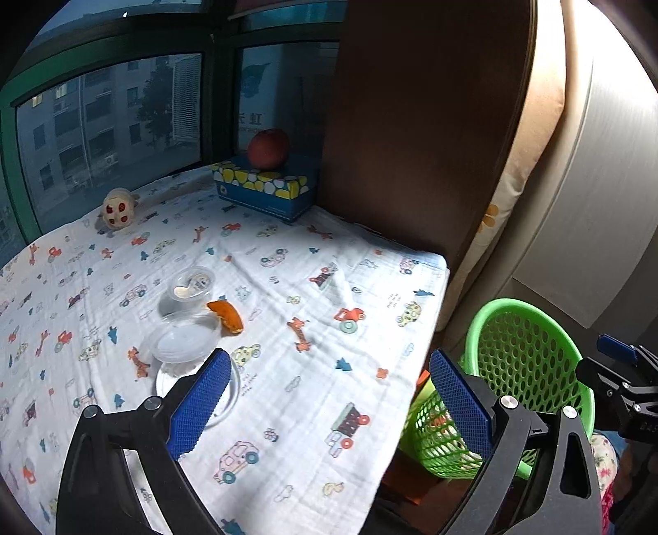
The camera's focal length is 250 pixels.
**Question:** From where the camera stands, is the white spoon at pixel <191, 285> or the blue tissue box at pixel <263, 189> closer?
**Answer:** The white spoon.

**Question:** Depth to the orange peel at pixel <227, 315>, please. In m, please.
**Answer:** 0.275 meters.

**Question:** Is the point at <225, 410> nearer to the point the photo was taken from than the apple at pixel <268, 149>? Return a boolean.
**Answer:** True

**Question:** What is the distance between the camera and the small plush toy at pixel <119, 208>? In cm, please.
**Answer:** 38.2 centimeters.

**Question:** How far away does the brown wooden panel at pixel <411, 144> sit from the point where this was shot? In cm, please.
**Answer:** 34.6 centimeters.

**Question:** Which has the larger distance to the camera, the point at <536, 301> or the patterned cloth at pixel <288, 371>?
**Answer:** The point at <536, 301>.

